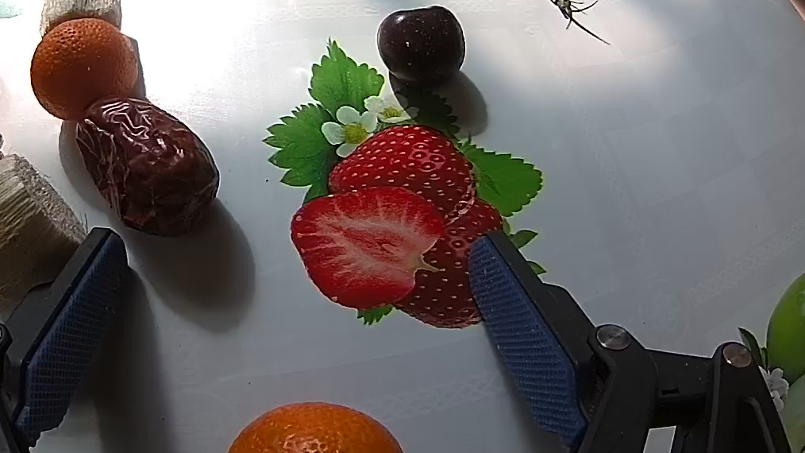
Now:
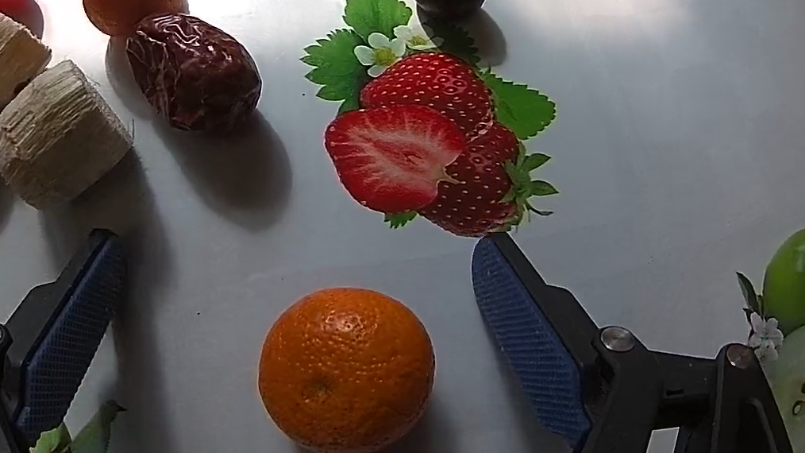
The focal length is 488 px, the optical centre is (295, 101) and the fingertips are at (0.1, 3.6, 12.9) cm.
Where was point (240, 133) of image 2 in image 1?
[199, 227]
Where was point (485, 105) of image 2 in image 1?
[465, 181]
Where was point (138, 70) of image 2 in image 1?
[89, 160]
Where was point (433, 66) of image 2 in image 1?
[407, 141]
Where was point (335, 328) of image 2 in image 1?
out of view
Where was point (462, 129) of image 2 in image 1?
[440, 210]
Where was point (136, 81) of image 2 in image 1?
[87, 171]
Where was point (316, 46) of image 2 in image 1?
[280, 125]
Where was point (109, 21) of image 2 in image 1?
[58, 105]
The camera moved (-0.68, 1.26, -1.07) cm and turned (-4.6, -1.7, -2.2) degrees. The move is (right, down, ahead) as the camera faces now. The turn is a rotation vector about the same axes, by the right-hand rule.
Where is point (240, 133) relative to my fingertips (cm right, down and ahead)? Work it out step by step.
Same point in image 1: (199, 227)
Lens distortion: too large to triangulate
Depth by eye ~ 13.7 cm
Right of the camera = (x - centre x) * depth / focal length = (240 - 295) * 13.7 / 488 = -1.5 cm
Down from the camera = (y - centre y) * depth / focal length = (133 - 101) * 13.7 / 488 = 0.9 cm
From the fingertips = (right, down, depth) - fingertips = (-1.5, 0.9, 13.7) - (0.1, 3.6, 12.9) = (-1.6, -2.7, 0.8) cm
Between the fingers? no
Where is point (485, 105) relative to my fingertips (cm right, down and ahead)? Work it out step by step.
Same point in image 1: (465, 181)
Lens distortion: too large to triangulate
Depth by eye ~ 14.2 cm
Right of the camera ~ 5.8 cm
Down from the camera ~ 0.1 cm
From the fingertips = (right, down, depth) - fingertips = (5.8, 0.1, 14.2) - (0.1, 3.6, 12.9) = (5.7, -3.5, 1.3) cm
Between the fingers? no
